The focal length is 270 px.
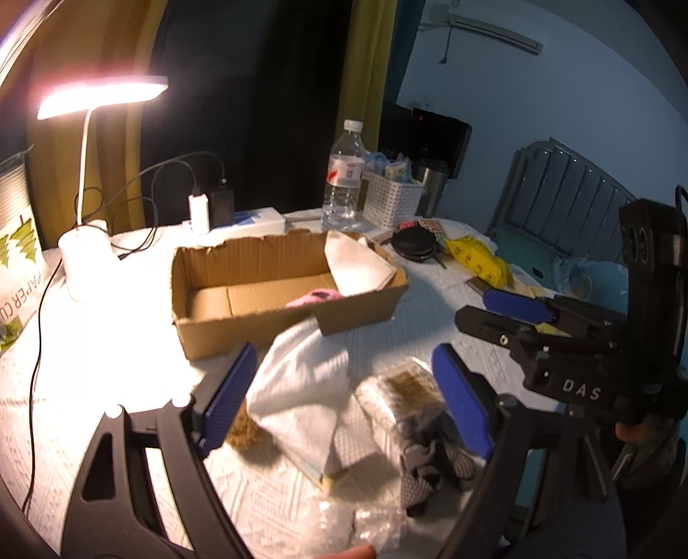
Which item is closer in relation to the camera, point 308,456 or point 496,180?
point 308,456

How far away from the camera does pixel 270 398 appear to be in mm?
183

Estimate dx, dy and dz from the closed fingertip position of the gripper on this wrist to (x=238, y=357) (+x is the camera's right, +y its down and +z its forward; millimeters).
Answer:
(-42, -2, -31)

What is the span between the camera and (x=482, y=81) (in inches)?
56.48

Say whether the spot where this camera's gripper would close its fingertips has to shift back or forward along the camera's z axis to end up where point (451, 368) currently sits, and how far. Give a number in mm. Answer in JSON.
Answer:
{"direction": "back", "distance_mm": 35}

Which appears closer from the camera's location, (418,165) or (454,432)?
(454,432)

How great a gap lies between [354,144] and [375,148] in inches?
31.21

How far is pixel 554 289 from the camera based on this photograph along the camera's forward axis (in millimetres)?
1249

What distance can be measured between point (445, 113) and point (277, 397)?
2243mm

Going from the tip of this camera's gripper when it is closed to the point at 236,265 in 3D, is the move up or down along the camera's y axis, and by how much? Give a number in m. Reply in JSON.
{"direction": "up", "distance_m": 0.050}

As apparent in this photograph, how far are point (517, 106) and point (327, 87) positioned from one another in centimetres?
164.4

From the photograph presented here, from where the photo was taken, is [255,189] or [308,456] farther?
[255,189]

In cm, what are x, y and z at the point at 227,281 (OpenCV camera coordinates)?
(-15.1, 0.5, 32.6)

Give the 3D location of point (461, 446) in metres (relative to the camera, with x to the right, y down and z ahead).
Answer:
(0.116, 0.164, 0.199)

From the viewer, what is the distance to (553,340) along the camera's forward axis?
4.00 inches

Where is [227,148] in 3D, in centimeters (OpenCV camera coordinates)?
(-37.2, -42.0, 72.3)

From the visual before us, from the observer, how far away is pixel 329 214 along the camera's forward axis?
0.49 m

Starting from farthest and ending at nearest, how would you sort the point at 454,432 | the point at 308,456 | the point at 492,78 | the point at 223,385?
the point at 492,78 > the point at 454,432 > the point at 308,456 > the point at 223,385

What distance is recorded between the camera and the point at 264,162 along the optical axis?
85.6cm

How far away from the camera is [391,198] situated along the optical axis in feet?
1.75

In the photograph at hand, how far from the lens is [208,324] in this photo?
0.662ft

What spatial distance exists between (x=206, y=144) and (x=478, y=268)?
2.678ft

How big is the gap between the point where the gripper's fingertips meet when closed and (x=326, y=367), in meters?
0.11

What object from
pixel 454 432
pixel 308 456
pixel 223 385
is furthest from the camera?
pixel 454 432

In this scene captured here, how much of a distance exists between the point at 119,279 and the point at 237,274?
19.5cm

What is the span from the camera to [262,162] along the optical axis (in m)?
0.85
